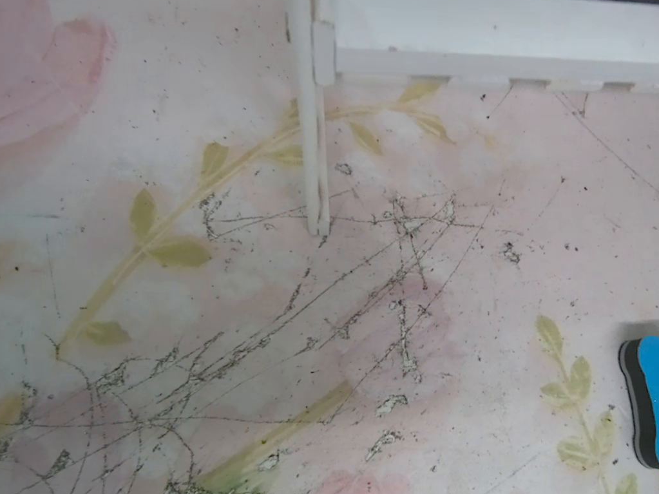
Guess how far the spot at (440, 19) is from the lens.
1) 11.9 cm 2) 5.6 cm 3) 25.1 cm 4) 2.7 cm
1
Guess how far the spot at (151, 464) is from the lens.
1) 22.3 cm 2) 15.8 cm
1
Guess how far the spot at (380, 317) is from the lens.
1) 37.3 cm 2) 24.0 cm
2
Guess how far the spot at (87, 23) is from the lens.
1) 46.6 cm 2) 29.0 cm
2
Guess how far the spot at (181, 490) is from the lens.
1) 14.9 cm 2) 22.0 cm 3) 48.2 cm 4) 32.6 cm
2
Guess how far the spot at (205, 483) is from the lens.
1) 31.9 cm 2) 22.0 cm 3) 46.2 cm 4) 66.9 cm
2
